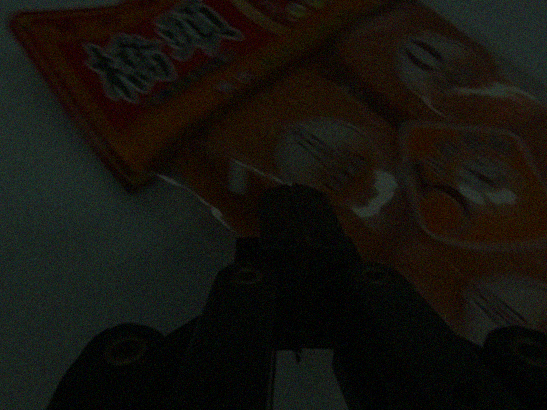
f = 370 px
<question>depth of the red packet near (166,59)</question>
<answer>16 cm</answer>
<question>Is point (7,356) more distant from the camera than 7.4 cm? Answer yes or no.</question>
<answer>yes</answer>
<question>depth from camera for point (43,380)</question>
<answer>11 cm</answer>
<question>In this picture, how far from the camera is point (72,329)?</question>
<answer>12 cm</answer>
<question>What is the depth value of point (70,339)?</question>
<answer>12 cm</answer>
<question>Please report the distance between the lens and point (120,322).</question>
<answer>12 cm</answer>
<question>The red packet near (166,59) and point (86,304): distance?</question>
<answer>10 cm</answer>
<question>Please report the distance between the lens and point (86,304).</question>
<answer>12 cm</answer>
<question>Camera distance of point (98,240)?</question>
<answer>13 cm</answer>
